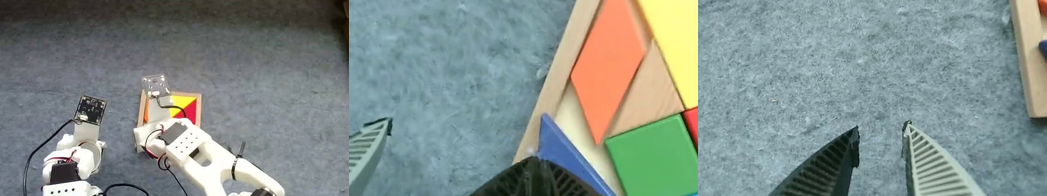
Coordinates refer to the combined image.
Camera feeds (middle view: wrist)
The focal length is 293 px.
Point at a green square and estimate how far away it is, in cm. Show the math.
Position in the image: (657, 161)
Endpoints: (620, 179), (695, 149)
Apparent size = √((695 − 620)² + (179 − 149)²) = 81 px
Real size ≈ 3.4 cm
Depth = focal length × real size / apparent size = 293 × 3.4 / 81 = 12.3 cm
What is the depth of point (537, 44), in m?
0.15
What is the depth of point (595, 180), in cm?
12.8
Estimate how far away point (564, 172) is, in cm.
11.1
